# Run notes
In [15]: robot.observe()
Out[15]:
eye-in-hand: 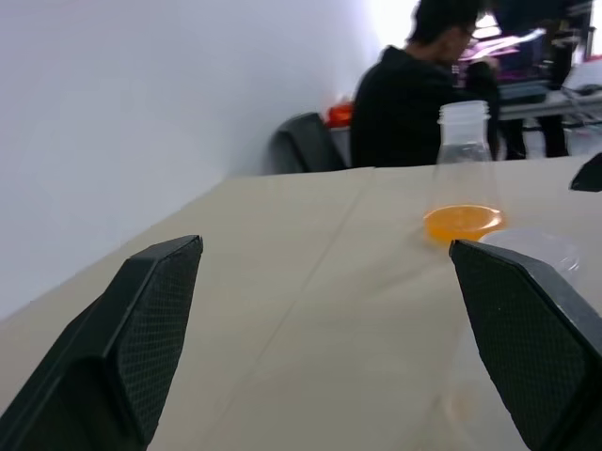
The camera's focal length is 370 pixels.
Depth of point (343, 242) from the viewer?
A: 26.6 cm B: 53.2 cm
B
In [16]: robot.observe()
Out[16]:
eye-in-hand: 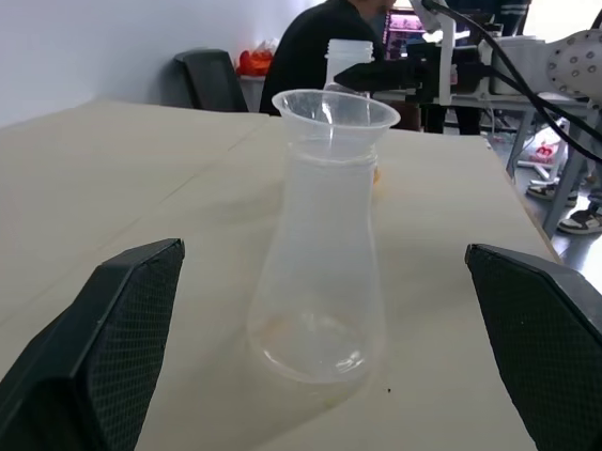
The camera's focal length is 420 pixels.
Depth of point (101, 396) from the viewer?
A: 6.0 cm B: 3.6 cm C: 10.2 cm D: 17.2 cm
A
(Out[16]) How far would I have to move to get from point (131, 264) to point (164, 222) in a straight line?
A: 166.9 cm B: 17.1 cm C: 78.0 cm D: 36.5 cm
D
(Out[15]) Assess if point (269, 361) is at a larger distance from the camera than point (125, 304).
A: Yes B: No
A
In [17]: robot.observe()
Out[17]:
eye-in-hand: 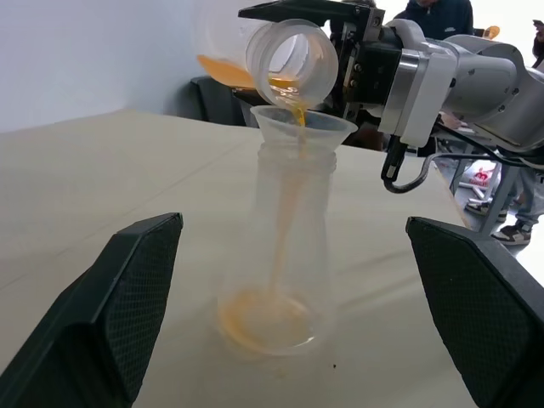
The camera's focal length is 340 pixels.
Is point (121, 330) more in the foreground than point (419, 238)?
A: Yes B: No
A
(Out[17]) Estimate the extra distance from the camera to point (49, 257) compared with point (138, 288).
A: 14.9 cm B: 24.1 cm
B
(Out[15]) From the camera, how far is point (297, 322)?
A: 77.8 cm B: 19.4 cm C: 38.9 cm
C
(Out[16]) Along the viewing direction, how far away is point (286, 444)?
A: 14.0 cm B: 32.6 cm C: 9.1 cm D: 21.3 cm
D
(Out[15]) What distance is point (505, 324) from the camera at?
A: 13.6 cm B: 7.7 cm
B
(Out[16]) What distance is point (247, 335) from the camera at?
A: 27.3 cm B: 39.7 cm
A
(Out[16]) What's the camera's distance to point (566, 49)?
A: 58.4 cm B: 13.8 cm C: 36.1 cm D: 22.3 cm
C
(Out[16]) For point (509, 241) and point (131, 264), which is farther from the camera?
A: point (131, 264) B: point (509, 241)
B
